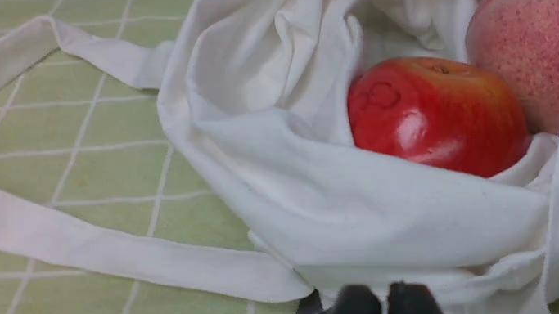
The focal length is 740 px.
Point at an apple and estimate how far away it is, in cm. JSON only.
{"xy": [438, 117], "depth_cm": 25.2}
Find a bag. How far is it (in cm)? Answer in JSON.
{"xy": [365, 212], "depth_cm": 23.1}
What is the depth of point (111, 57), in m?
0.41
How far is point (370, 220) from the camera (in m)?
0.23
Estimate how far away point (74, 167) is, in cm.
35.6
